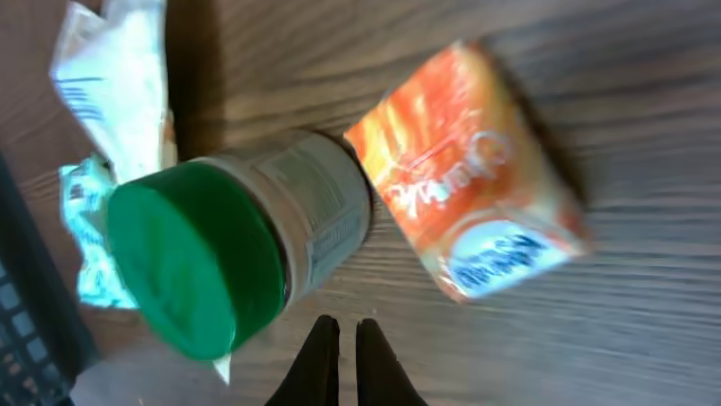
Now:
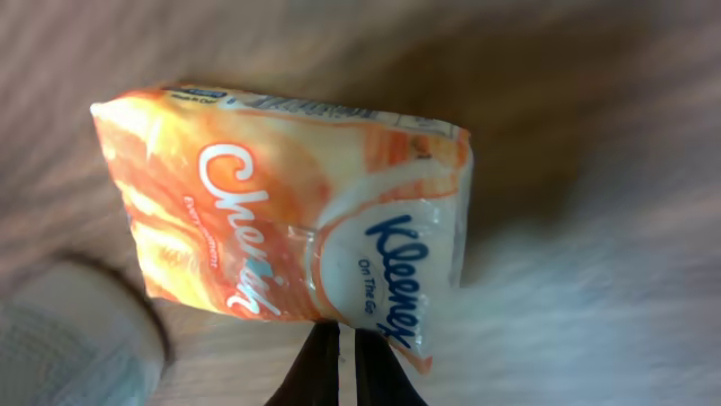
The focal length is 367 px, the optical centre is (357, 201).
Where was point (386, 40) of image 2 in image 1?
out of view
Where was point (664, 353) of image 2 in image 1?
out of view
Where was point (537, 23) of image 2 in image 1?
out of view
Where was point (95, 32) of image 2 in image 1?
out of view
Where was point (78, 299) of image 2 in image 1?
[332, 161]
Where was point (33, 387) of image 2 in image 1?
[316, 208]
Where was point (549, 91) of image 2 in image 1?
out of view
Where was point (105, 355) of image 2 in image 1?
[347, 207]
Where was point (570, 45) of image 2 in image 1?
out of view
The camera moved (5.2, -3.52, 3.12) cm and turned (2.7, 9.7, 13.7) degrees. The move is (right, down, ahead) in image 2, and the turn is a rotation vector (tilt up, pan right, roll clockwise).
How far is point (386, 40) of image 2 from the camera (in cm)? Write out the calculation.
Match in image 1: out of view, so can't triangulate
Depth by eye ~ 7.6 cm
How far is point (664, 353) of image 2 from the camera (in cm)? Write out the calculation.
Match in image 1: out of view, so can't triangulate
Depth by eye ~ 8.6 cm
